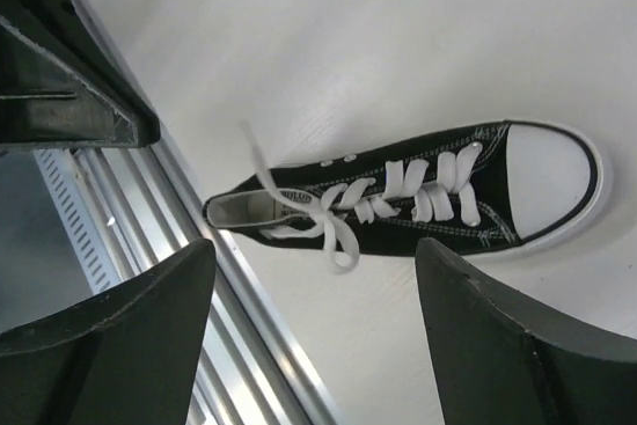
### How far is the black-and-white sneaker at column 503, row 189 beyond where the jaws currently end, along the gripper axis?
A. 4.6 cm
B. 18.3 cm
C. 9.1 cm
C

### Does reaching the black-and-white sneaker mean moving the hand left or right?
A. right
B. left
A

